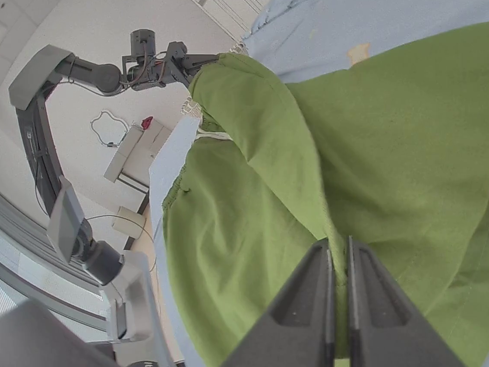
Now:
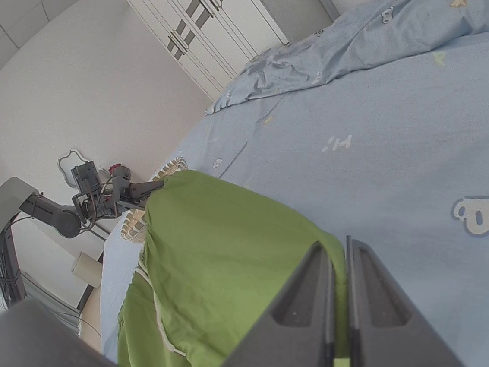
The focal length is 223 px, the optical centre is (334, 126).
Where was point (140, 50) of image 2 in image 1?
[163, 2]
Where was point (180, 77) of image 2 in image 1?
[205, 24]
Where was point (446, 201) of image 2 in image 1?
out of view
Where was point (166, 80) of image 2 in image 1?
[192, 29]
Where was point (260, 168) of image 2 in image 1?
[325, 18]
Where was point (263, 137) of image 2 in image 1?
[320, 9]
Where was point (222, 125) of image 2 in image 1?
[267, 32]
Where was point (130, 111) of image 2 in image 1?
hidden
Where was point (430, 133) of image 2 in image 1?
out of view
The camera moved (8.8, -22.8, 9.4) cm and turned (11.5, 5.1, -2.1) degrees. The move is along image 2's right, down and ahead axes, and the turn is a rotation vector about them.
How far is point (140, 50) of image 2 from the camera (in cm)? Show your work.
In image 1: (163, 2)
Lens distortion: too large to triangulate
Depth: about 190.9 cm
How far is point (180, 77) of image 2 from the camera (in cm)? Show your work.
In image 1: (205, 24)
Lens distortion: too large to triangulate
Depth: about 218.8 cm
